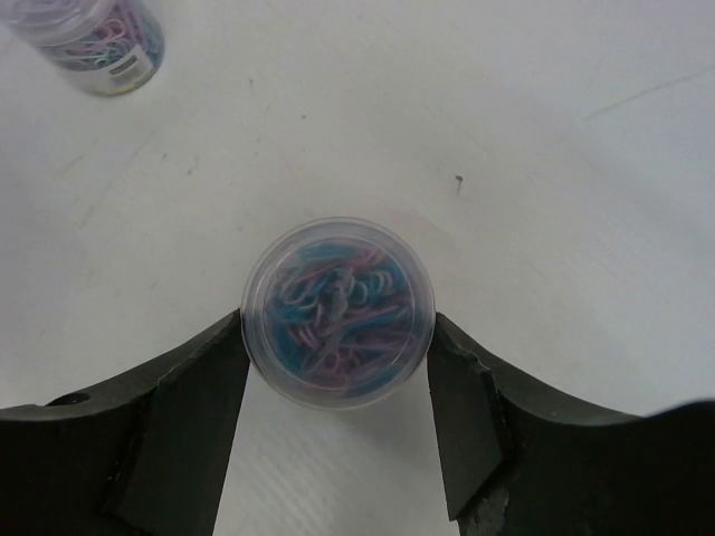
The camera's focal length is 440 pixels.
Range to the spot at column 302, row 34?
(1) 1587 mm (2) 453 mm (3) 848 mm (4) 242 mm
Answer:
4
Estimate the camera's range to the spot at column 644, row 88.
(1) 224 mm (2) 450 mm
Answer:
1
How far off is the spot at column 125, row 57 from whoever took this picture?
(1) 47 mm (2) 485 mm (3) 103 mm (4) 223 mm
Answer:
4
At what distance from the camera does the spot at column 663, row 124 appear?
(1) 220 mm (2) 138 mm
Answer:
1
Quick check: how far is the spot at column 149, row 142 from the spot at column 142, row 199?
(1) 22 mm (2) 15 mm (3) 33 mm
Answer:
3
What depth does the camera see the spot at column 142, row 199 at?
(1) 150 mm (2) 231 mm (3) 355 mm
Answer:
2
